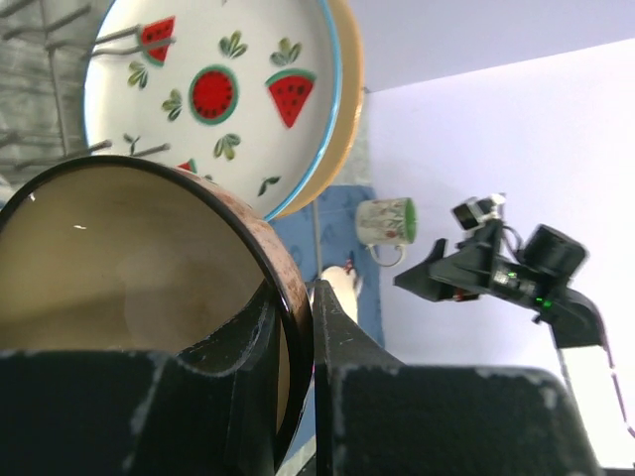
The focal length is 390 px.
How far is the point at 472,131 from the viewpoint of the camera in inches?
34.36

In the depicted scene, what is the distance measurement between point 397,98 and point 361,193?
26.4cm

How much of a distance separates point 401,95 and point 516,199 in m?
0.363

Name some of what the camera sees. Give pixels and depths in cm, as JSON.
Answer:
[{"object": "watermelon-print plate", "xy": [213, 90], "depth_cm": 27.3}]

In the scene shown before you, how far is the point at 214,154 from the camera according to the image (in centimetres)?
27.5

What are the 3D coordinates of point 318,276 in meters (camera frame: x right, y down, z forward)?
(0.005, 0.063, 0.687)

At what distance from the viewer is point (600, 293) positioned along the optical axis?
78.8 centimetres

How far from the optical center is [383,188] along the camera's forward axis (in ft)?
3.222

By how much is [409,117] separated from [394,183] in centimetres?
16.2

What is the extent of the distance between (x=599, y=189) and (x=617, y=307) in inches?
9.52

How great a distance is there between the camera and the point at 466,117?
876 mm

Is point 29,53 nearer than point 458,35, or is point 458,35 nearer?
point 29,53

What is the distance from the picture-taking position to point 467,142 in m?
0.879

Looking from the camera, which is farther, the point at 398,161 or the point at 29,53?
the point at 398,161

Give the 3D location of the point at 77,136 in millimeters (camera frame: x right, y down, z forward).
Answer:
(-204, -89, 328)

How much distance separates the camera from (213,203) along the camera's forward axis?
11.8 cm

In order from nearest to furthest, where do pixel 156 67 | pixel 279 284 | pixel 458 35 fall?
pixel 279 284
pixel 156 67
pixel 458 35

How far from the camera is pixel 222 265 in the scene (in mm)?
171
